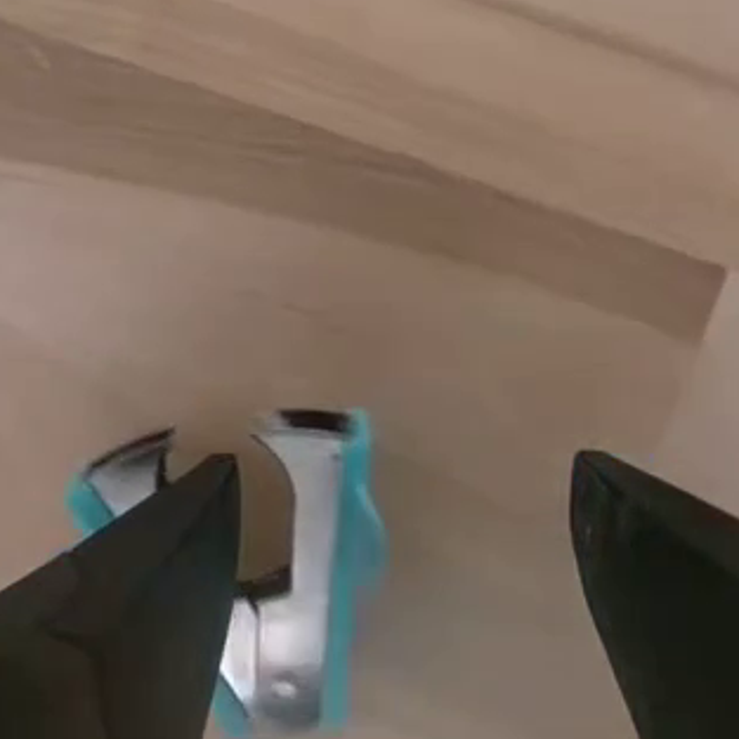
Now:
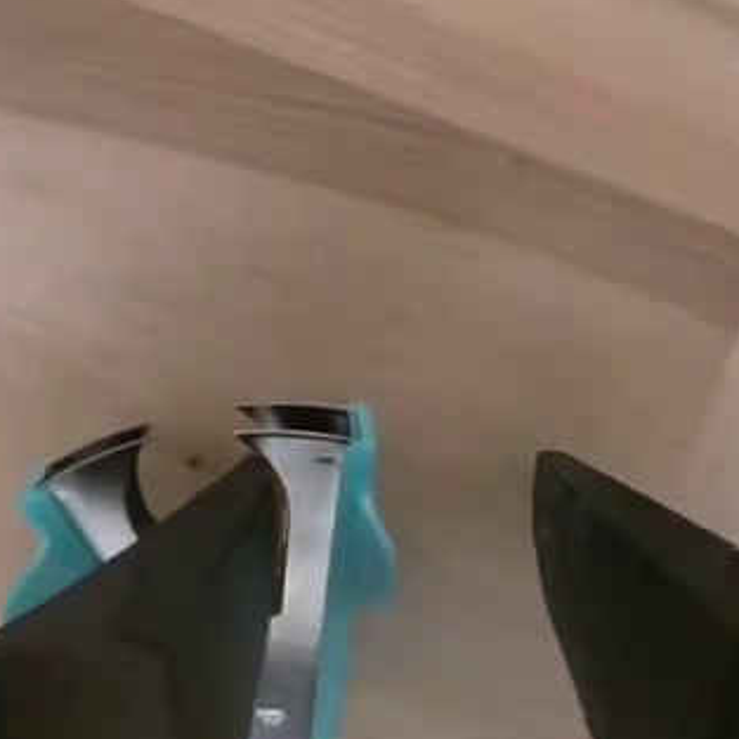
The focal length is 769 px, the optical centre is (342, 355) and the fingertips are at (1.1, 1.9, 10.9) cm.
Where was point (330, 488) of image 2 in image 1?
[335, 479]
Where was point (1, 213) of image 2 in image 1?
[47, 255]
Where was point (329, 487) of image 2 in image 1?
[335, 478]
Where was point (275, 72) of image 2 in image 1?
[280, 128]
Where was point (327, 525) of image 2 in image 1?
[332, 512]
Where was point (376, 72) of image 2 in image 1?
[369, 126]
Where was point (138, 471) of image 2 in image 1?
[166, 467]
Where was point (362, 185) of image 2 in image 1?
[359, 223]
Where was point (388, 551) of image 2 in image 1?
[380, 535]
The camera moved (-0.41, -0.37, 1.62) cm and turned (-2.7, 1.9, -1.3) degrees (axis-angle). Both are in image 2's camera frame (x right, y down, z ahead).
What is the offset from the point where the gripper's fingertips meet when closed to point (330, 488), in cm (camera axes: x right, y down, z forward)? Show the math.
Match in image 1: (335, 479)
Lens distortion: small
Without the rotation = (335, 479) rotated by (2.7, -1.9, 1.3) degrees = (307, 442)
Shift in y = 442 - 488 = -46 px
Pixels from centre = 442 - 355 = 87 px
Depth = (focal length * move down - pixels from centre * move ahead) / shift = (769 * (-0.37) - 87 * 1.62) / (-46) = (-284.53 - 140.94) / (-46) = -425.47 / (-46) = 9.2 cm
Right of the camera = (x - centre x) * depth / focal length = (330 - 342) * 9.2 / 769 = -0.1 cm
Down from the camera = (y - centre y) * depth / focal length = (488 - 355) * 9.2 / 769 = 1.6 cm
From the fingertips = (right, down, depth) - fingertips = (-0.1, 1.6, 9.2) - (1.1, 1.9, 10.9) = (-1.2, -0.3, -1.7) cm
Would closing now pinch that exact spot? yes
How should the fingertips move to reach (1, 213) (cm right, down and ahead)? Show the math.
Match in image 1: (47, 255)
Lens distortion: small
Without the rotation = (47, 255) rotated by (2.7, -1.9, 1.3) degrees = (18, 209)
Shift in x = 18 - 1 = 17 px
Pixels from centre = 18 - 342 = -324 px
Depth = (focal length * move right - pixels from centre * move ahead) / shift = (769 * (-0.41) - (-324) * 1.62) / 17 = (-315.29 - (-524.88)) / 17 = 209.59 / 17 = 12.3 cm
Right of the camera = (x - centre x) * depth / focal length = (1 - 342) * 12.3 / 769 = -5.5 cm
Down from the camera = (y - centre y) * depth / focal length = (213 - 355) * 12.3 / 769 = -2.3 cm
From the fingertips = (right, down, depth) - fingertips = (-5.5, -2.3, 12.3) - (1.1, 1.9, 10.9) = (-6.6, -4.2, 1.4) cm
Would closing now pinch that exact spot? no
